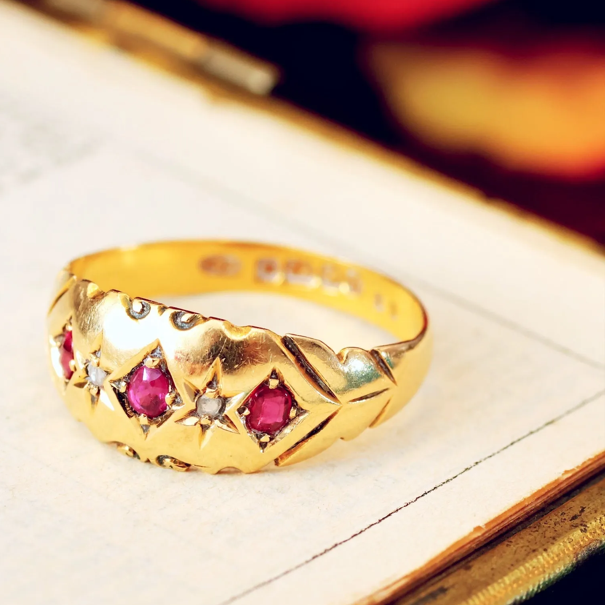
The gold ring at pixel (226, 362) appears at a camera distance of 80 millimeters.
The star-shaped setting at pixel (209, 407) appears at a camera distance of 81 millimeters.
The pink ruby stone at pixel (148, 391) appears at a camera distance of 82 millimeters.
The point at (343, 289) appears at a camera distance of 102 millimeters.
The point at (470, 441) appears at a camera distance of 83 millimeters.
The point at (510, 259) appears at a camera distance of 97 millimeters.
